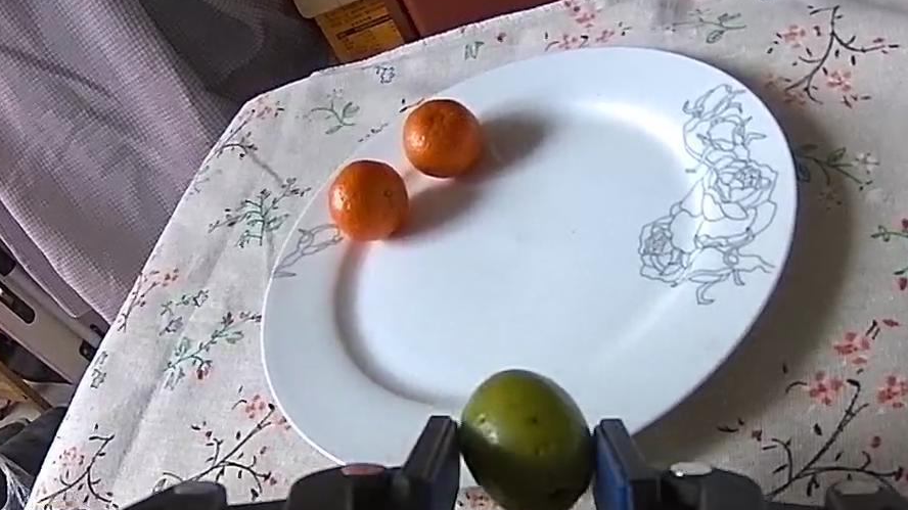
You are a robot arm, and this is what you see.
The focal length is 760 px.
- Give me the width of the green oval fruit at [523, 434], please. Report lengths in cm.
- Close to 3 centimeters.
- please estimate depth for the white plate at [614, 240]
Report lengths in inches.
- Approximately 10 inches.
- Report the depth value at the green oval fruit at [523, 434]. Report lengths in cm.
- About 14 centimeters.
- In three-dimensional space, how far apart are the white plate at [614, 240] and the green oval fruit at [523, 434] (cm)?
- ~14 centimeters
